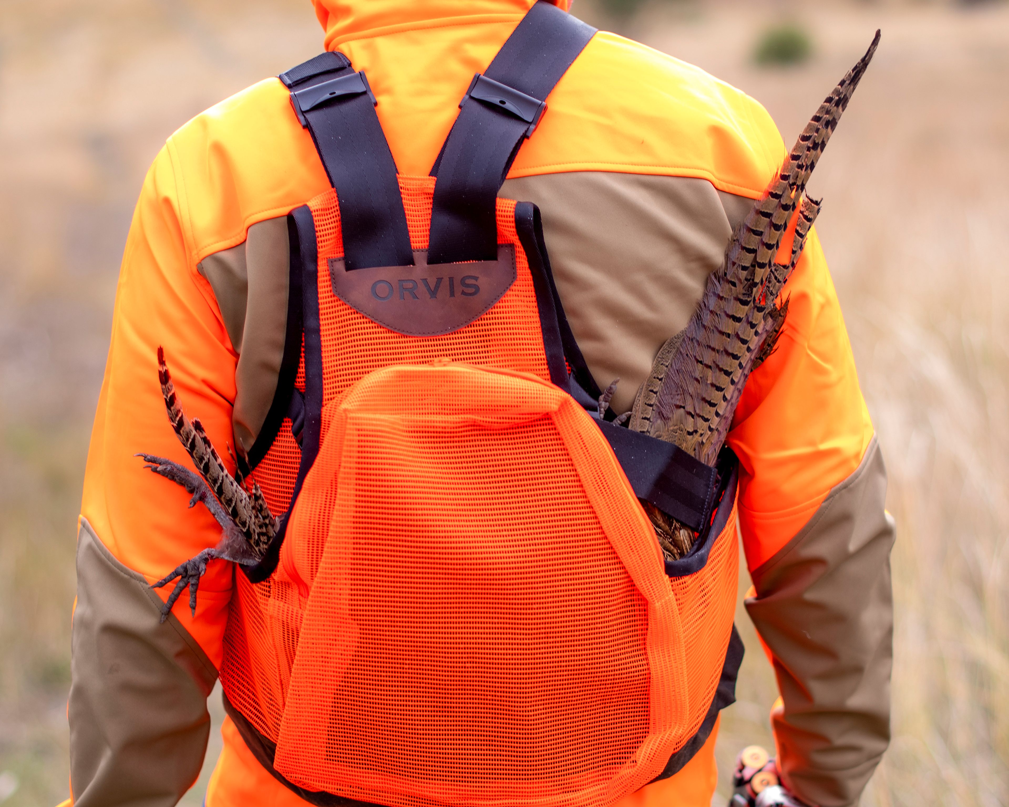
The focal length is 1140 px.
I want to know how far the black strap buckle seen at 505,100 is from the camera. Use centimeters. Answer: approx. 85.9 centimeters
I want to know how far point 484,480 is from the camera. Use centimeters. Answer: approx. 84.7 centimeters
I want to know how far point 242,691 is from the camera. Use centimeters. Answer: approx. 99.3 centimeters
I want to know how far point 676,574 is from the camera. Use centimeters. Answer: approx. 89.3 centimeters
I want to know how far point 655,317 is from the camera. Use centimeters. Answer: approx. 91.1 centimeters
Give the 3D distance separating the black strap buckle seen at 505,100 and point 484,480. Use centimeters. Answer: approx. 28.6 centimeters
